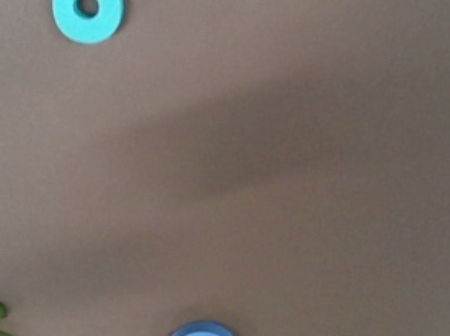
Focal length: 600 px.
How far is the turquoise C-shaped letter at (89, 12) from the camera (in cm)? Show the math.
Physical size ≈ 2.5 cm
Edge pixels: (52, 12), (123, 12)
Apparent size = 123 - 52 = 71 px
Distance = focal length × physical size / apparent size = 600 × 2.5 / 71 = 21.1 cm
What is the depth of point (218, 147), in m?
0.239
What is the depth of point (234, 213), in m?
0.249
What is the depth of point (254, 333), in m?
0.271
